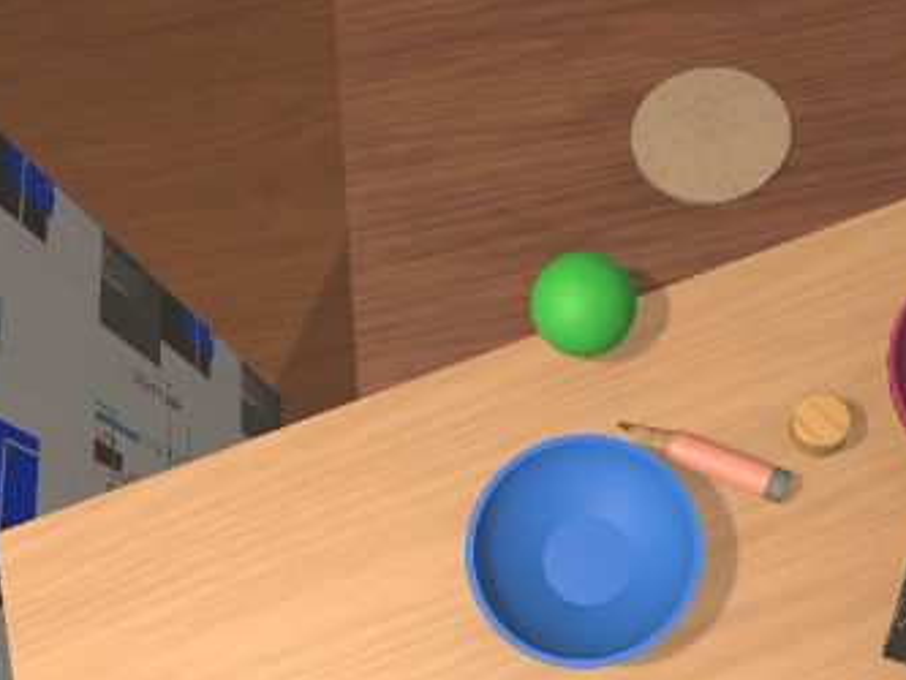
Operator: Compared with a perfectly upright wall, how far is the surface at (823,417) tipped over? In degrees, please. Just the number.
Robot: 90
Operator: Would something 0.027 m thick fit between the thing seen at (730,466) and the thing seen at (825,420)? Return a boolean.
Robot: False
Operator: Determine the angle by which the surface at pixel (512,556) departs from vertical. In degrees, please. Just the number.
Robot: 51
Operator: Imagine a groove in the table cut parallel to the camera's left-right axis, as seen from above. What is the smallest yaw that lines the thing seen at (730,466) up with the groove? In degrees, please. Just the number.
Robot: 27
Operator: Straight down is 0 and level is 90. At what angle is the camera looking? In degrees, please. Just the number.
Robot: 27
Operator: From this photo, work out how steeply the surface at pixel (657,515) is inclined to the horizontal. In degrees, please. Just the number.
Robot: 43
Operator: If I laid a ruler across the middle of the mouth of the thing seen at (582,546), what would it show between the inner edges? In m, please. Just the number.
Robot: 0.107
